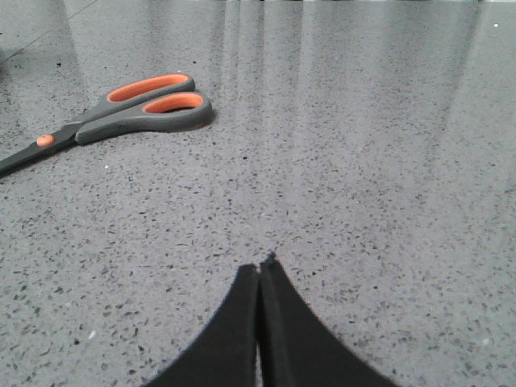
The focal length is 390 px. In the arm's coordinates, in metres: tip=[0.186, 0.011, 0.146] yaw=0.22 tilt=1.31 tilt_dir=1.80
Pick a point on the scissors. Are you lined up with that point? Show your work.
Scissors: pixel (121, 113)
Going straight down, the gripper lands at: (267, 364)
Gap right in the image ≈ -0.094 m
Gap up in the image ≈ 0.176 m
Image right, in the arm's axes = (cos(yaw), sin(yaw)) = (cos(0.22), sin(0.22)) = (0.976, 0.218)
Image up, in the arm's axes = (-sin(yaw), cos(yaw)) = (-0.218, 0.976)
Move = gap right × image right + gap up × image up = -0.094 × (0.976, 0.218) + 0.176 × (-0.218, 0.976) = (-0.130, 0.151) m
Goal = tip + move = (0.186, 0.011) + (-0.130, 0.151) = (0.056, 0.162) m
Length of the move = √((-0.130)² + 0.151²) = 0.199 m
Lined up (within 0.02 m)? 0.199 ≥ 0.02, so no
